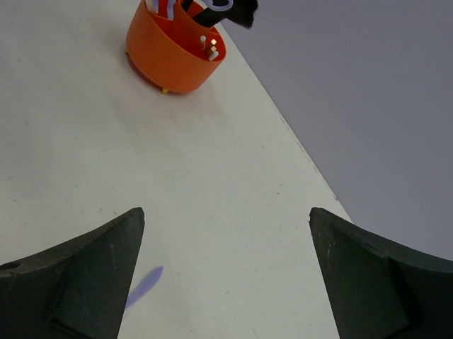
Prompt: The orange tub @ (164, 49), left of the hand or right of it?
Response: left

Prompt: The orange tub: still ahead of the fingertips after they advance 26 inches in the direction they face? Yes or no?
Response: no

